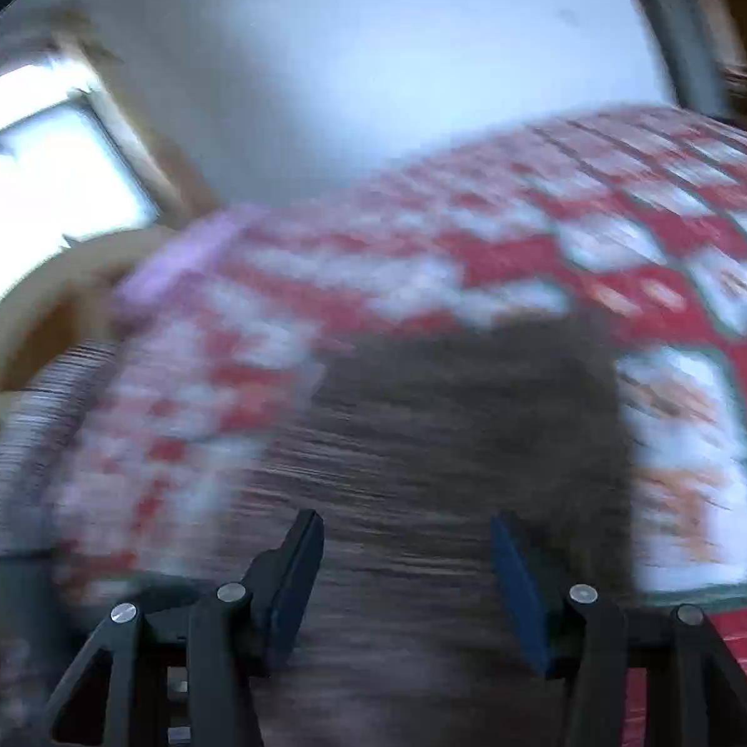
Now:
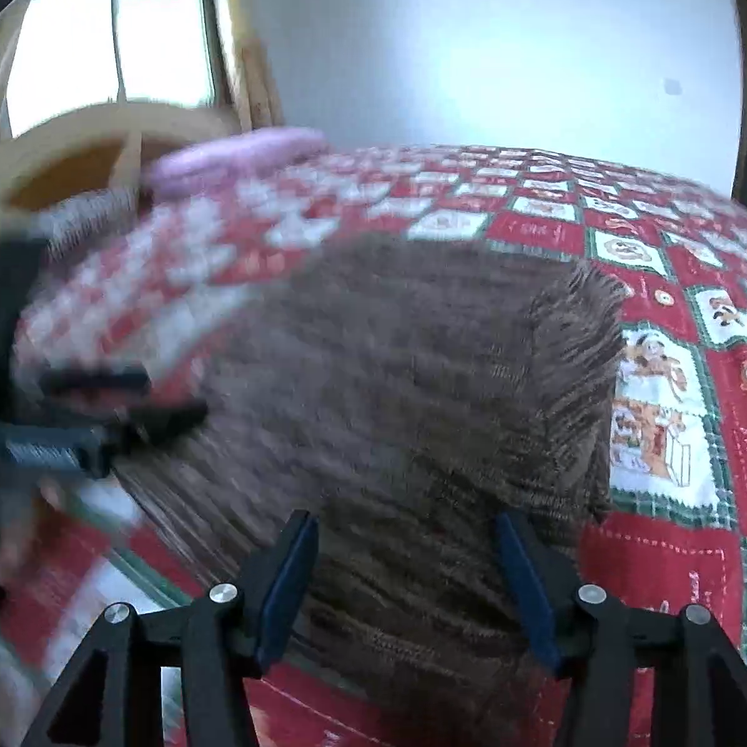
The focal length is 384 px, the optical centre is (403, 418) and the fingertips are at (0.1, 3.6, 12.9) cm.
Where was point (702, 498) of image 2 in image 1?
out of view
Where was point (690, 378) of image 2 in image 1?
[718, 404]
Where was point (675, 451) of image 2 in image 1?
[717, 521]
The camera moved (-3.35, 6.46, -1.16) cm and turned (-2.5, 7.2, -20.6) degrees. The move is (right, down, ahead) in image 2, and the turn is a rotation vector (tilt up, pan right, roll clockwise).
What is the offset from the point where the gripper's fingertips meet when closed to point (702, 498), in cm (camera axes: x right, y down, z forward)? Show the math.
Same point in image 1: out of view, so can't triangulate
Depth: about 12.9 cm
Right of the camera: about 13.3 cm
Down from the camera: about 3.6 cm
Offset = (right, down, depth) - fingertips = (13.3, 3.6, 12.9) - (0.1, 3.6, 12.9) = (13.2, 0.0, 0.0) cm
Between the fingers? no
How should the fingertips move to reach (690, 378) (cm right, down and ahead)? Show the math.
Same point in image 1: (718, 404)
Lens distortion: too large to triangulate
Depth: about 18.2 cm
Right of the camera: about 17.2 cm
Down from the camera: about -2.4 cm
Offset = (right, down, depth) - fingertips = (17.2, -2.4, 18.2) - (0.1, 3.6, 12.9) = (17.1, -6.0, 5.3) cm
Between the fingers? no
